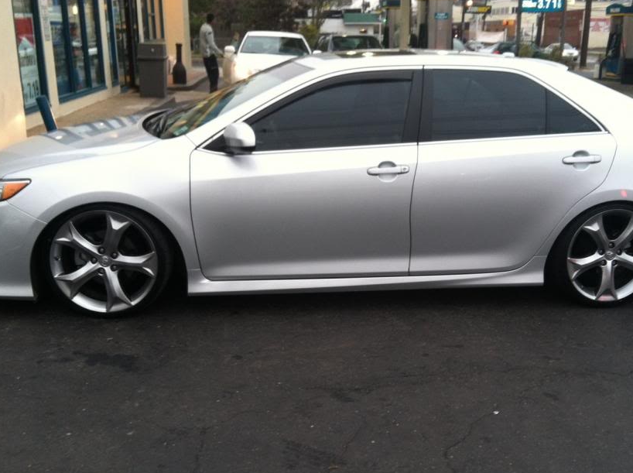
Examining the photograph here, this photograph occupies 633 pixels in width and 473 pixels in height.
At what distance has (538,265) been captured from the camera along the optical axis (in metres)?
5.01

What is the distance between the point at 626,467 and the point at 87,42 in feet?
51.3

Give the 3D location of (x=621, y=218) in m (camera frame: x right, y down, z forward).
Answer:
(1.91, -0.11, 5.06)

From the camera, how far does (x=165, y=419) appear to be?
368cm

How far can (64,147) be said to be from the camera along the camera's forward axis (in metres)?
4.95

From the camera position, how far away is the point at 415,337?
4.66m

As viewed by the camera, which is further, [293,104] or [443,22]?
[443,22]

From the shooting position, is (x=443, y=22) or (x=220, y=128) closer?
(x=220, y=128)

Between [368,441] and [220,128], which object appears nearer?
[368,441]

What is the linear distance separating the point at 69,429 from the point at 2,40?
7313mm

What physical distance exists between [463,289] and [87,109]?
1203 centimetres

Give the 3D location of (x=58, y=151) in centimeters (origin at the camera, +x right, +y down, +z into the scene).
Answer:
(-152, -50, 487)

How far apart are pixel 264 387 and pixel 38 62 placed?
10846 mm

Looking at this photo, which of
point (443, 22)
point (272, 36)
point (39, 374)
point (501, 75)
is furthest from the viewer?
point (443, 22)

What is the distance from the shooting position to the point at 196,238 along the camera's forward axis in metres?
4.67

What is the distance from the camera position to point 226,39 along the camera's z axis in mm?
59936

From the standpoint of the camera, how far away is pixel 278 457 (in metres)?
3.37

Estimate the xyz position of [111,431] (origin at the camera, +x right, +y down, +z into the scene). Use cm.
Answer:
(-90, 86, 358)

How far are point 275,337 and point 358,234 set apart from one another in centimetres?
77

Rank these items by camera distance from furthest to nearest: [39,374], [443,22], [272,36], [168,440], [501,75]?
[443,22] > [272,36] > [501,75] > [39,374] > [168,440]

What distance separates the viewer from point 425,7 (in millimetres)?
26429

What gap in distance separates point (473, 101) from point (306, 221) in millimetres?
1273

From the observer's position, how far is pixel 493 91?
496 centimetres
